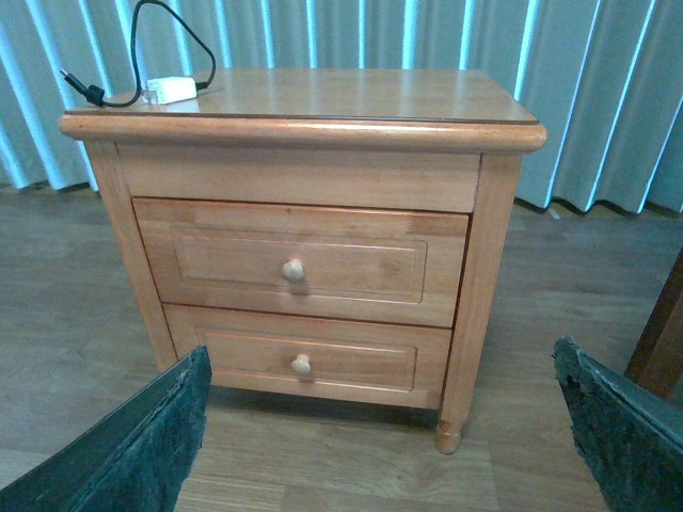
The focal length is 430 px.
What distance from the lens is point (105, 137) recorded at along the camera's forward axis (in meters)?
0.431

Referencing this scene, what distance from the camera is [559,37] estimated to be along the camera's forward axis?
1.096 m

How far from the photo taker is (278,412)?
2.282 feet

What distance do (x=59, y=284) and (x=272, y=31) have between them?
34.13 inches

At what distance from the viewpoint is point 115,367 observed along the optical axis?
2.572 ft

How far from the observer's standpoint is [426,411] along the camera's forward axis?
2.286 feet

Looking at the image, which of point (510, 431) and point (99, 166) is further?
point (510, 431)

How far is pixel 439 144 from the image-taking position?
0.388 m

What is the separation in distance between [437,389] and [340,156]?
334mm

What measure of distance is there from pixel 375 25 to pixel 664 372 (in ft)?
3.381

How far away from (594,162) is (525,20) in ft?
1.497

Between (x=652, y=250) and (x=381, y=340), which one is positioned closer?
(x=381, y=340)

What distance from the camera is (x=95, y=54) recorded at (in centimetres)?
121.1

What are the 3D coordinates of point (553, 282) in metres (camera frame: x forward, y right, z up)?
(1.009, 0.504, -0.051)

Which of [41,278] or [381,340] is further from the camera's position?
[41,278]

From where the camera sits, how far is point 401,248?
45.6cm

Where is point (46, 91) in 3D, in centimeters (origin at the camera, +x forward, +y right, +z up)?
(129.4, -91.1, 52.3)
